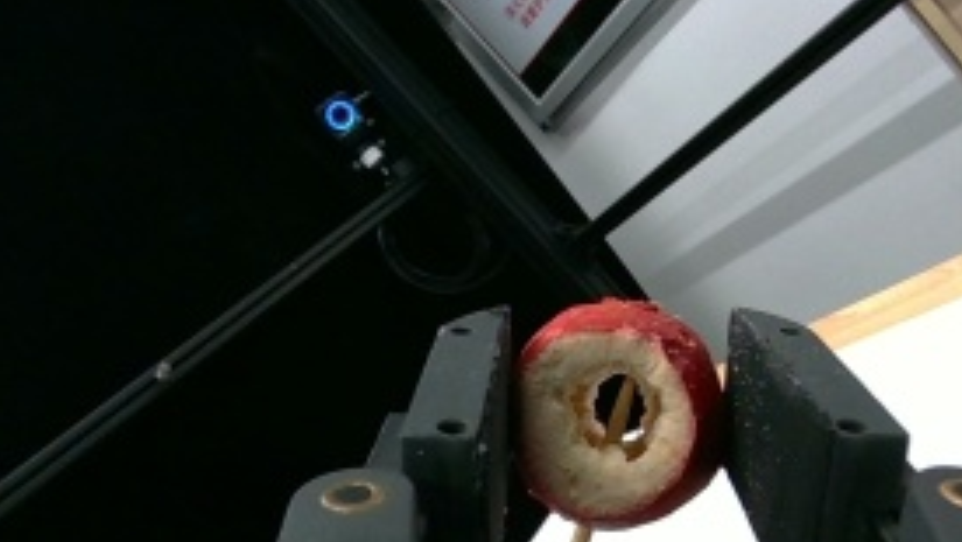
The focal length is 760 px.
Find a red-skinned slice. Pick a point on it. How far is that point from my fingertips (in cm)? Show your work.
Where the fingertips would meet: at (621, 375), depth ≈ 11.2 cm
Red-skinned slice: at (610, 484), depth ≈ 9.4 cm
Ahead = object depth - fingertip depth = 9.4 - 11.2 = -1.8 cm
Right of the fingertips ≈ -0.3 cm
Down from the fingertips ≈ 1.2 cm
Straight-line distance = √(ahead² + right² + down²) = √((-1.8)² + (-0.3)² + 1.2²) = 2.2 cm
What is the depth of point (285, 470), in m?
1.26
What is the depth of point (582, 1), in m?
1.57
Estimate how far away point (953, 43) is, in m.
1.37
